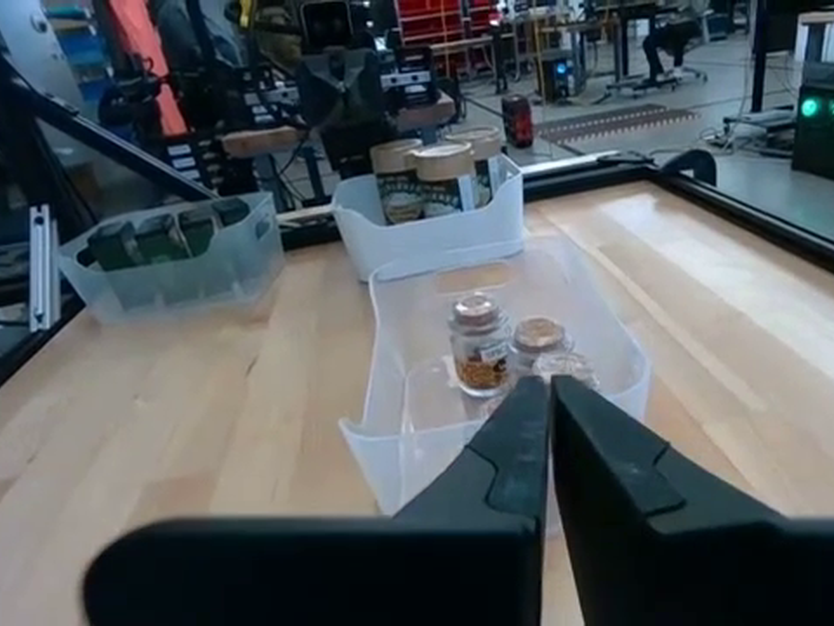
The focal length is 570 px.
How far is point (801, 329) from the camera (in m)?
0.394
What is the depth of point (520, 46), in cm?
460.0
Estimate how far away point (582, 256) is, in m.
0.555
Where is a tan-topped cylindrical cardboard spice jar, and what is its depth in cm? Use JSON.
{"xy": [443, 162], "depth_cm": 58.4}
